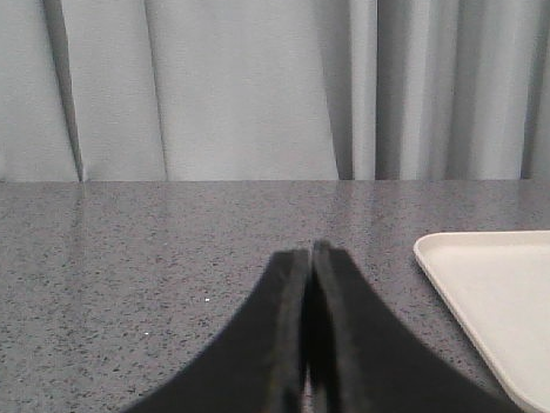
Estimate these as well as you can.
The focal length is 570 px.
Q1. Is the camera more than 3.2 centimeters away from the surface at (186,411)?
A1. Yes.

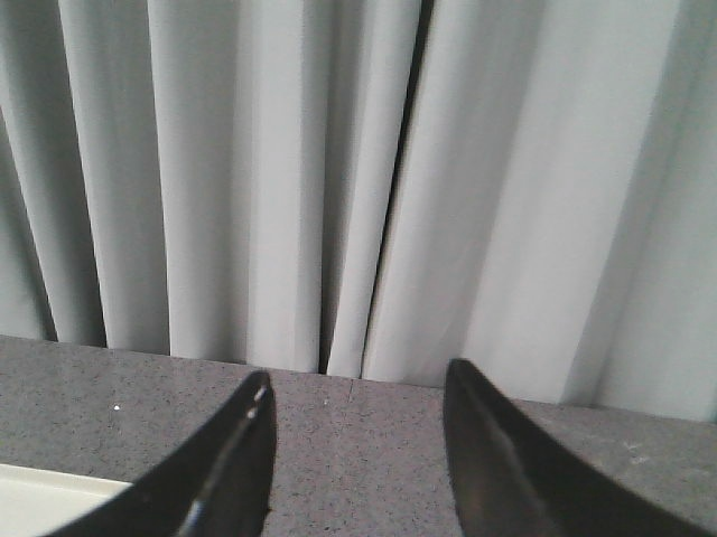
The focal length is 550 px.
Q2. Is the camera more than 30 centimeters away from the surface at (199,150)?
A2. Yes.

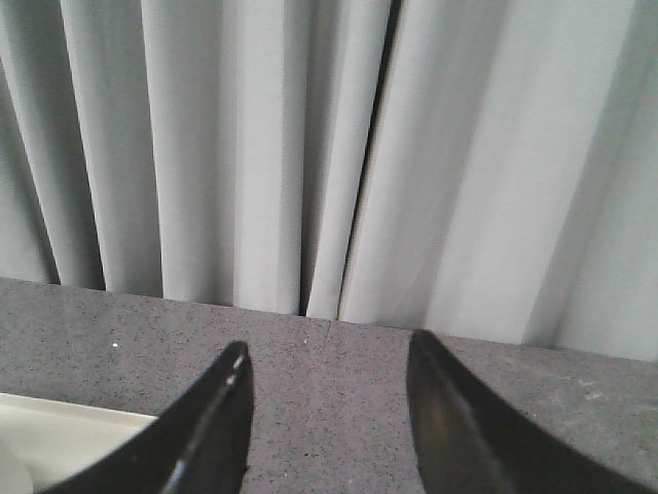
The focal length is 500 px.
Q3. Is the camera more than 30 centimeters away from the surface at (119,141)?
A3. Yes.

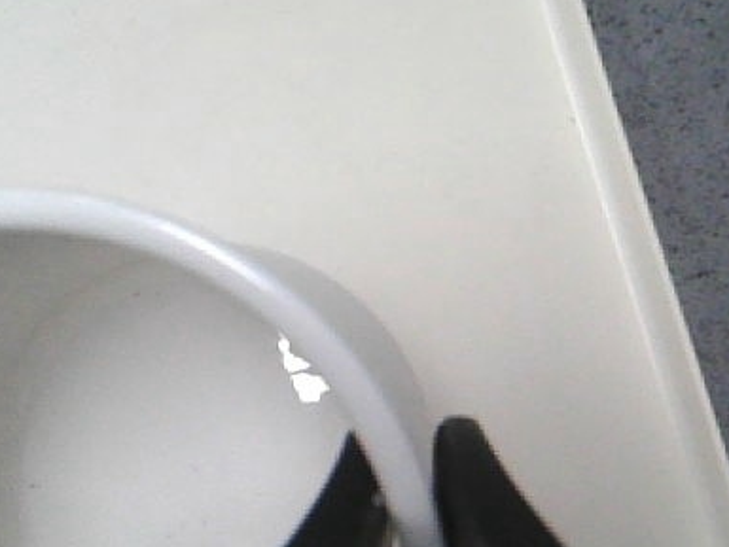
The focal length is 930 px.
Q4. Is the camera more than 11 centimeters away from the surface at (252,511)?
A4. Yes.

